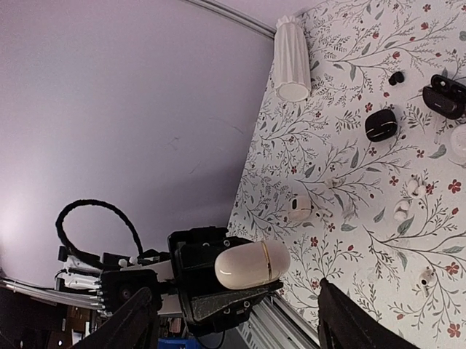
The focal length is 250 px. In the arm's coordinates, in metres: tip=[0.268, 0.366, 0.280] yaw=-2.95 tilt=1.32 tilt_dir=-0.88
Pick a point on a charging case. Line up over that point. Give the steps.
Charging case: at (381, 123)
Spot straight below the gripper: (443, 273)
Error right in the image ≈ -0.003 m
Error up in the image ≈ 0.219 m
Image right, in the arm's axes = (cos(yaw), sin(yaw)) = (cos(-2.95), sin(-2.95)) = (-0.982, -0.190)
Image up, in the arm's axes = (-sin(yaw), cos(yaw)) = (0.190, -0.982)
Move = error right × image right + error up × image up = -0.003 × (-0.982, -0.190) + 0.219 × (0.190, -0.982) = (0.045, -0.214) m
Goal = tip + move = (0.268, 0.366) + (0.045, -0.214) = (0.313, 0.152) m
Length of the move = √(0.045² + (-0.214)²) = 0.219 m
Lined up already (within 0.02 m)? 0.219 ≥ 0.02, so no
